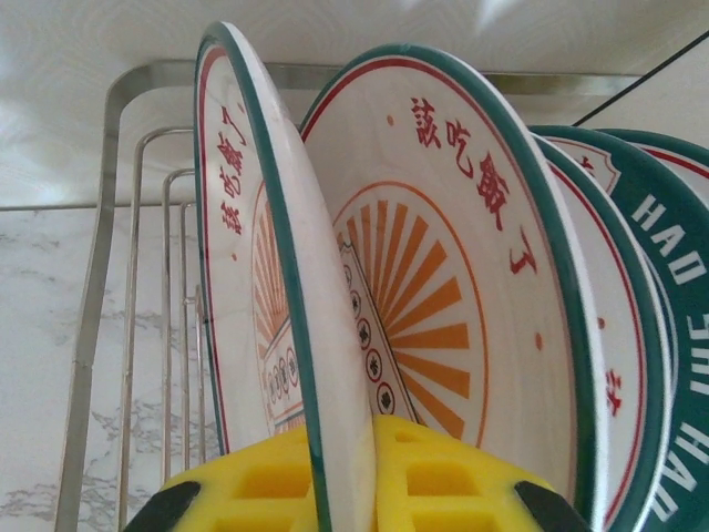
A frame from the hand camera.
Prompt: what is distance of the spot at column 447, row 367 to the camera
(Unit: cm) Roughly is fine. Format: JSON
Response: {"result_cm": 13}

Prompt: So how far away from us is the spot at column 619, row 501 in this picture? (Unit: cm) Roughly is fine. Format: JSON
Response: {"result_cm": 11}

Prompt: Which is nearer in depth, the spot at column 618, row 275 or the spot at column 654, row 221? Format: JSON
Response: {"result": "spot at column 618, row 275"}

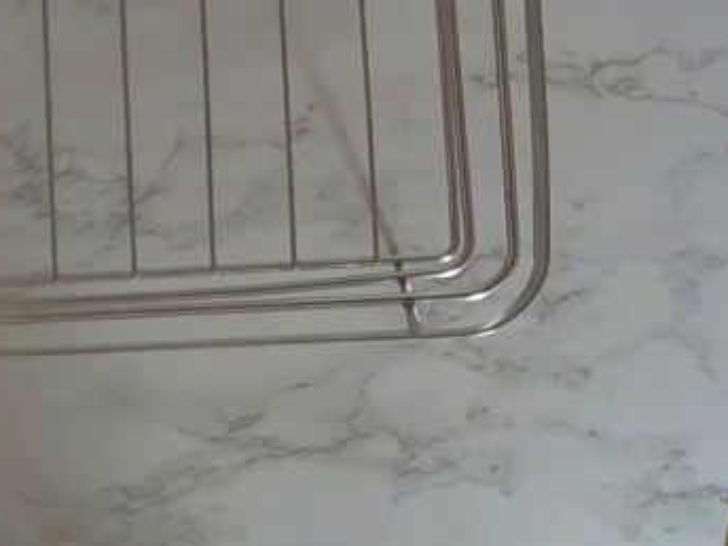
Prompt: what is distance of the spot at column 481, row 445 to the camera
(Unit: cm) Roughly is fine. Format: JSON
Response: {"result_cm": 33}

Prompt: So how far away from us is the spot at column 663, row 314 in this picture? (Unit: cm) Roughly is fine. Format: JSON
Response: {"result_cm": 33}

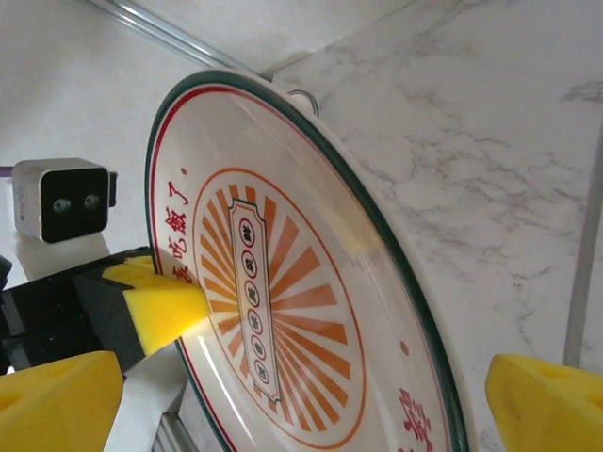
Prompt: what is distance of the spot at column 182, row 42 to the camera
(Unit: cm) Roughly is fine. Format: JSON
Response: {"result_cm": 70}

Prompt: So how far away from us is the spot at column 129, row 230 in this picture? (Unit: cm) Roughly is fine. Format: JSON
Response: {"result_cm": 70}

